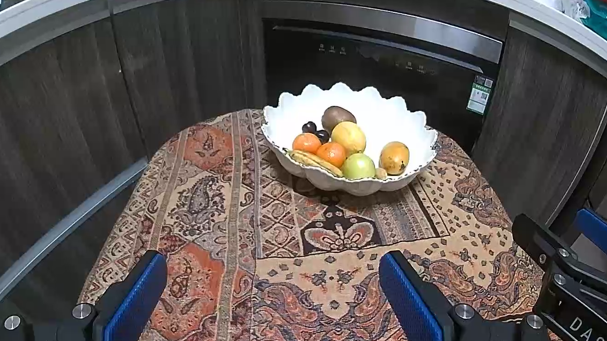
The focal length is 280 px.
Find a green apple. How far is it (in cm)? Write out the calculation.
Pixel: (358, 167)
Opposite edges: (342, 167), (374, 164)
Apparent size = √((374 − 342)² + (167 − 164)²) = 32 px
True size ≈ 4.7 cm
Distance = focal length × true size ÷ apparent size = 280 × 4.7 ÷ 32 = 41.1 cm
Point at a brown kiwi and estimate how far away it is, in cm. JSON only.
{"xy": [338, 117], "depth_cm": 47.2}
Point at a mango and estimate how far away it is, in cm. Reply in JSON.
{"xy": [394, 157], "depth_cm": 39.8}
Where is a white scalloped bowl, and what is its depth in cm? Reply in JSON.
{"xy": [391, 121], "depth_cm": 48.7}
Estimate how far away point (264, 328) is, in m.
0.252
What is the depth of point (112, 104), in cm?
46.2
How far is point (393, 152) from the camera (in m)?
0.405
